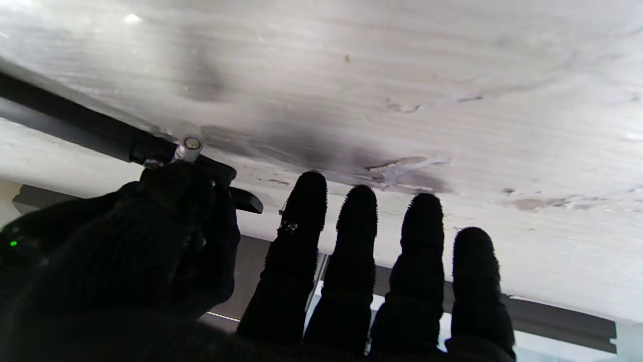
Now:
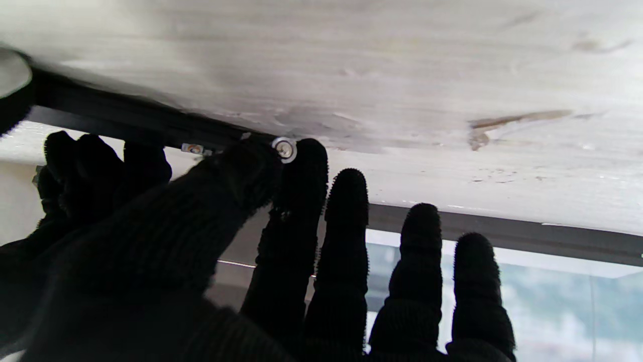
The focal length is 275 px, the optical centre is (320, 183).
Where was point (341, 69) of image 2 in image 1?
[256, 109]
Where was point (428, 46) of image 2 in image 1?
[302, 98]
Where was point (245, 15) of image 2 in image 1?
[185, 66]
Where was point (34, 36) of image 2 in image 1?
[49, 63]
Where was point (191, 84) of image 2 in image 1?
[158, 111]
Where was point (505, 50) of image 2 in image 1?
[349, 105]
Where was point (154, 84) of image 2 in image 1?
[131, 109]
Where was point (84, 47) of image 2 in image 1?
[82, 75]
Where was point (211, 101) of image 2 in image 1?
[174, 127]
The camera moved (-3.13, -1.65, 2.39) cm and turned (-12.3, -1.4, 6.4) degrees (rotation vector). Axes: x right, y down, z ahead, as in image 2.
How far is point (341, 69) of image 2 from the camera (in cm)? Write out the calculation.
Match in image 1: (256, 109)
Lens distortion: small
Without the rotation = (256, 109) rotated by (12.3, 1.4, -6.4) degrees = (246, 50)
Disparity in x = 246 - 341 = -95 px
Pixels from centre = 246 - 320 = -74 px
Depth = (focal length · move right - pixels from centre · move ahead) / disparity = (275 · (-3.13) - (-74) · 2.39) / (-95) = (-860.75 - (-176.86)) / (-95) = -683.89 / (-95) = 7.2 cm
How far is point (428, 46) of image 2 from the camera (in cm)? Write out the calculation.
Match in image 1: (302, 98)
Lens distortion: small
Without the rotation = (302, 98) rotated by (12.3, 1.4, -6.4) degrees = (294, 30)
Disparity in x = 294 - 428 = -134 px
Pixels from centre = 294 - 320 = -26 px
Depth = (focal length · move right - pixels from centre · move ahead) / disparity = (275 · (-3.13) - (-26) · 2.39) / (-134) = (-860.75 - (-62.14)) / (-134) = -798.61 / (-134) = 6.0 cm
